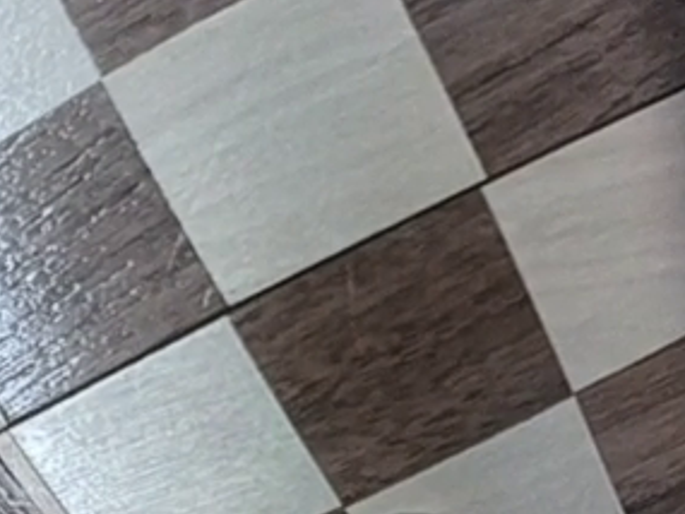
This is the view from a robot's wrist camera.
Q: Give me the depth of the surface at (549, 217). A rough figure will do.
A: 9 cm
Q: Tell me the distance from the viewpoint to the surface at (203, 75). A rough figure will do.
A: 8 cm
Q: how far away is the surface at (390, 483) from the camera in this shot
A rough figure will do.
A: 10 cm
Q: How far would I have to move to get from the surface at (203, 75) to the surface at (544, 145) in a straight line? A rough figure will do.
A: 4 cm
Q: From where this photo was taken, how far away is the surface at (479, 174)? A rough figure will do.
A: 9 cm
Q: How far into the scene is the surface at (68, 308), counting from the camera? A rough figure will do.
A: 9 cm
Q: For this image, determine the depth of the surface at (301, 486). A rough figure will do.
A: 9 cm
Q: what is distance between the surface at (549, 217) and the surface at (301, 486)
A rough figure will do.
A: 4 cm
